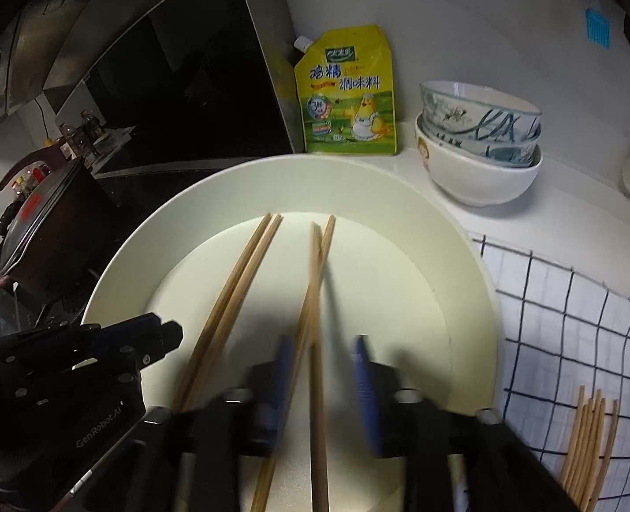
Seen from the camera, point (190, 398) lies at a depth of 16.1cm.
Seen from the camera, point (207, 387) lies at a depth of 16.7cm.
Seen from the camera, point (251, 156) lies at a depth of 37.4cm.
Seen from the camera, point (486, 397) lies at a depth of 8.8cm.
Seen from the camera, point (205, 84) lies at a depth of 28.9cm.
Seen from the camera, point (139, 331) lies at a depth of 12.3cm.
